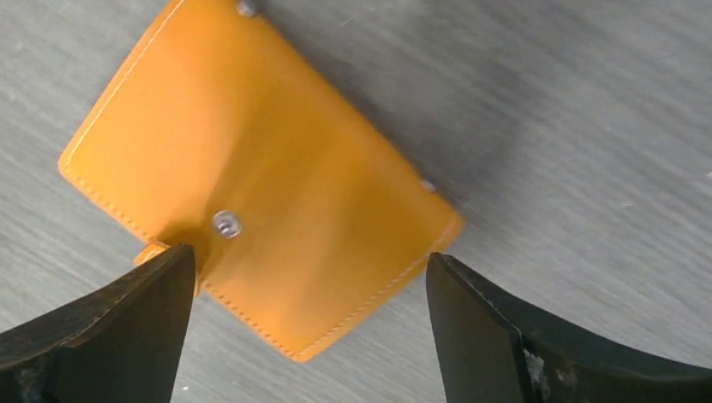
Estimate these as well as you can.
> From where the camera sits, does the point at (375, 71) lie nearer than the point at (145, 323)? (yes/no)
no
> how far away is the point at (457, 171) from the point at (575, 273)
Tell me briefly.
Just about 5.1 cm.
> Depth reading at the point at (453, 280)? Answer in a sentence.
The point at (453, 280) sits about 12.2 cm away.
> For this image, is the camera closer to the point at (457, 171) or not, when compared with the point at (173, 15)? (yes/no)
no
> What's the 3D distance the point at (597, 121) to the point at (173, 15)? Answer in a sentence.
They're about 12.2 cm apart.
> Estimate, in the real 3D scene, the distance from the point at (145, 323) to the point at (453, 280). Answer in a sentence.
I'd say 6.9 cm.
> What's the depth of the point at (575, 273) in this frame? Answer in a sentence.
The point at (575, 273) sits about 17.3 cm away.
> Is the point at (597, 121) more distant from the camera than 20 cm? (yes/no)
no
